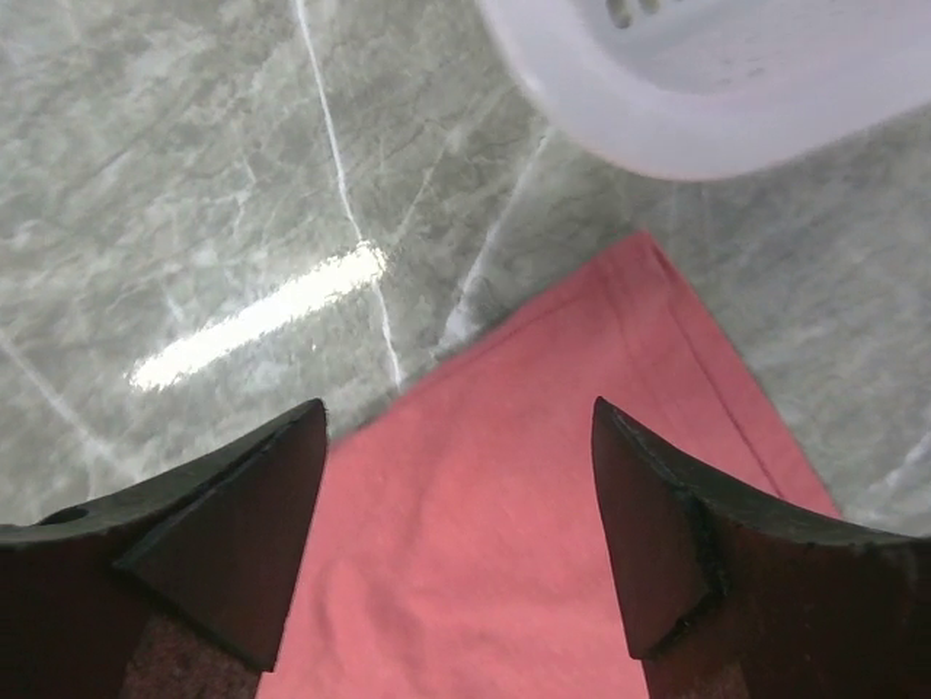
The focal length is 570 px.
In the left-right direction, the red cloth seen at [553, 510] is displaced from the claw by 4 centimeters to the right.
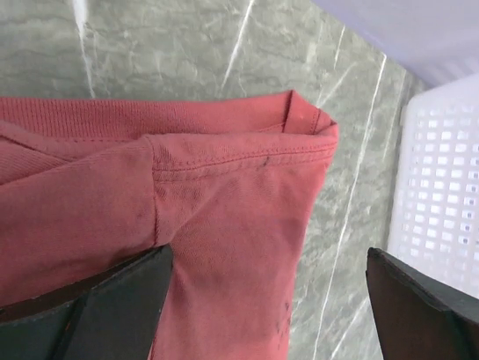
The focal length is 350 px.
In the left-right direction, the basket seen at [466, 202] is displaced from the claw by 15 centimeters to the right.
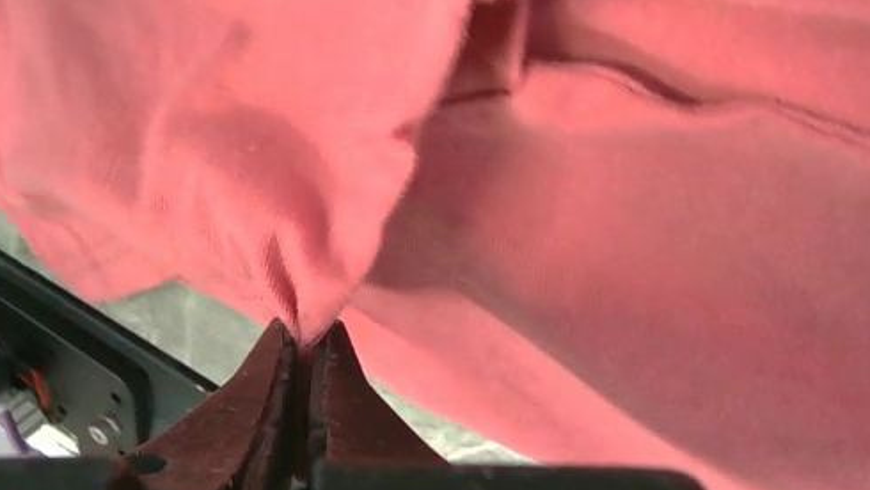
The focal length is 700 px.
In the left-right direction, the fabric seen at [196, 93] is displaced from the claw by 3 centimeters to the left.
